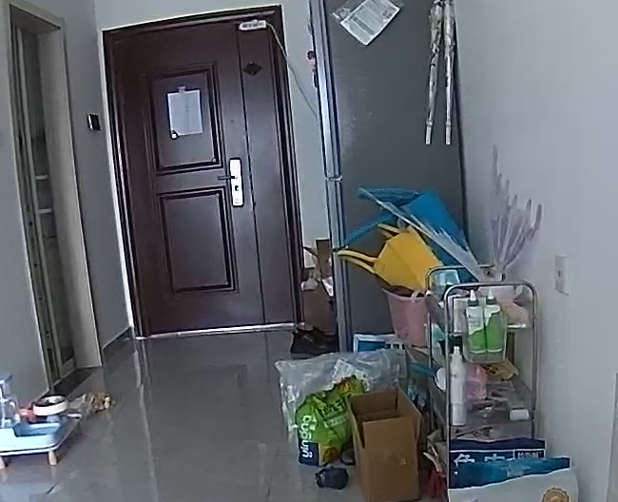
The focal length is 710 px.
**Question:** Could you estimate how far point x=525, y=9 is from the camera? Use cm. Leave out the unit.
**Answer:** 176.0

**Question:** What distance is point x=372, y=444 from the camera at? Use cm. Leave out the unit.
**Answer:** 203.8

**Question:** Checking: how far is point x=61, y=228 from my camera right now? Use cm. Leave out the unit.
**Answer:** 386.1

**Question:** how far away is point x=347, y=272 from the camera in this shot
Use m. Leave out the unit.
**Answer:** 2.916

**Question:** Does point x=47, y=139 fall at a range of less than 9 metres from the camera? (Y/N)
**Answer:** Y

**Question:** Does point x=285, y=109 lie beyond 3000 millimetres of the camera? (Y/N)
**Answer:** Y

